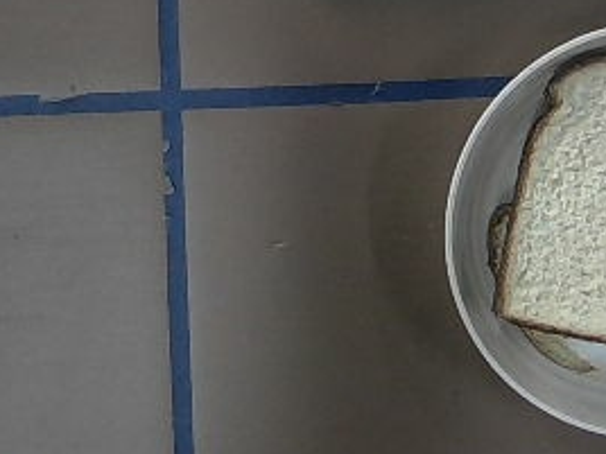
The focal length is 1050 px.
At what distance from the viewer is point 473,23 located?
1.659ft

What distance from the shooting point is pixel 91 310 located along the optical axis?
520mm

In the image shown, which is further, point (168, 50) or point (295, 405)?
point (295, 405)

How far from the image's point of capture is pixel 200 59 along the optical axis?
0.501 m

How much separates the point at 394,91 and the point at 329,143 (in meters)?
0.041

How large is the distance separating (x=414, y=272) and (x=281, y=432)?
10.4 centimetres

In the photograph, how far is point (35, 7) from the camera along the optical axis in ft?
1.621

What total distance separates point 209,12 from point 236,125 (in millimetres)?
56

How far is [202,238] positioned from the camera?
0.516 m

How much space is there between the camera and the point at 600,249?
0.488m

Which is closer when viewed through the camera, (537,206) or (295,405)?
(537,206)

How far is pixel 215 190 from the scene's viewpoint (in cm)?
51.3

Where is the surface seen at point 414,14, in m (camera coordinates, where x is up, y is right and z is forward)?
(0.103, 0.054, 0.503)

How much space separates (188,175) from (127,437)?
0.134 m

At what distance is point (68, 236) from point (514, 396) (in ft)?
0.771

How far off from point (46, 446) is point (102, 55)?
19.6 centimetres

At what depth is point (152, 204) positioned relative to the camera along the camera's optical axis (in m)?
0.512

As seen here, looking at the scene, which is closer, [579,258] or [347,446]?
[579,258]

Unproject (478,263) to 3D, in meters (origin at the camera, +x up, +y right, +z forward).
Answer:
(-0.017, 0.084, 0.511)

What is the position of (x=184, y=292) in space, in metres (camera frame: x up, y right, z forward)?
(-0.032, -0.059, 0.520)

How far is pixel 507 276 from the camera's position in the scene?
0.491 meters
